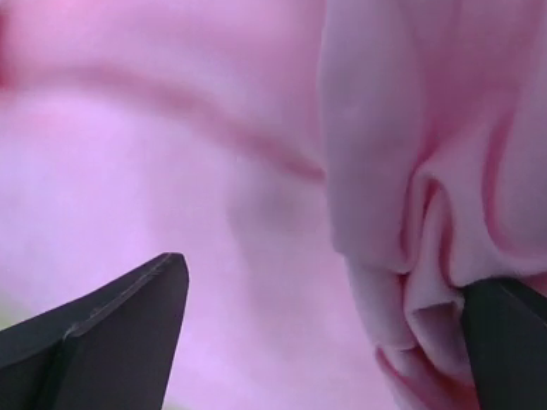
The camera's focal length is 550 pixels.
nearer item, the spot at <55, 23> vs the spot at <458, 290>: spot at <458, 290>
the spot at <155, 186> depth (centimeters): 19.6
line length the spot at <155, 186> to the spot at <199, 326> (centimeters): 5.3
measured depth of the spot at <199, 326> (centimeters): 20.4
